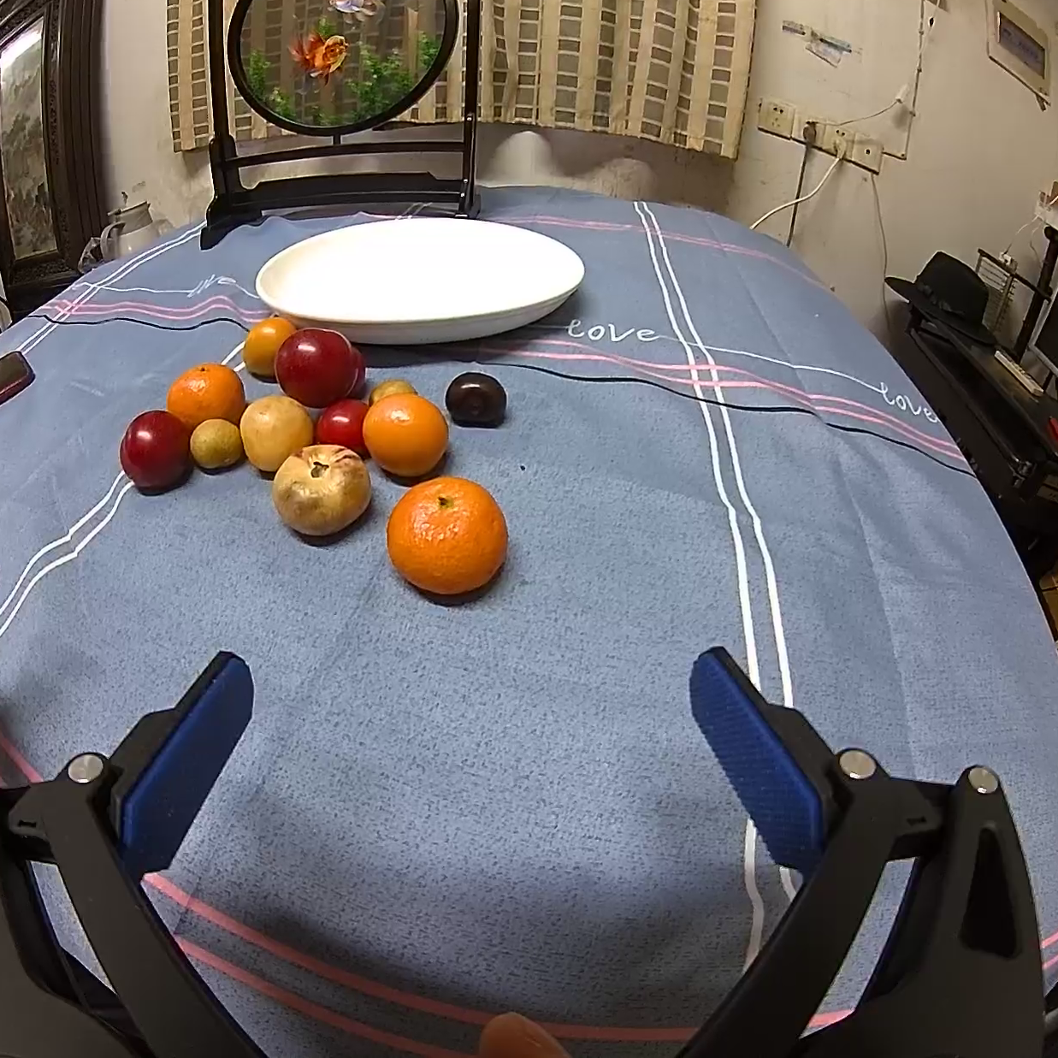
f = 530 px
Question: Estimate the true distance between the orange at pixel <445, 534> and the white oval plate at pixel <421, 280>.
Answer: Looks like 0.31 metres.

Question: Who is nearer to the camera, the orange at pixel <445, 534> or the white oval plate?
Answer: The orange, by the look of it.

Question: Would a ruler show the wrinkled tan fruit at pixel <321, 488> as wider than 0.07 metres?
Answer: no

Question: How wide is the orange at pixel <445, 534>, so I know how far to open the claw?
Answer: Something like 0.04 metres.

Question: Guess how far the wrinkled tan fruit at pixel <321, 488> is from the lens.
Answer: I'd estimate 0.20 metres.

